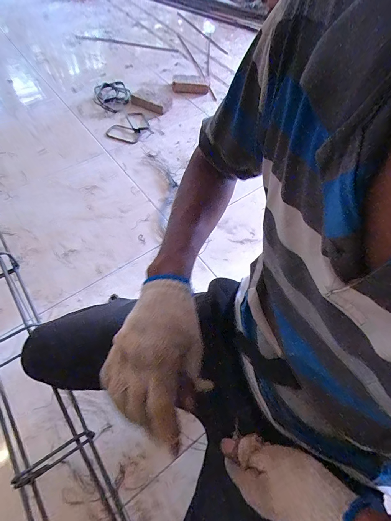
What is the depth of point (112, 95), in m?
1.318
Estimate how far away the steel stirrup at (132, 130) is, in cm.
123.9
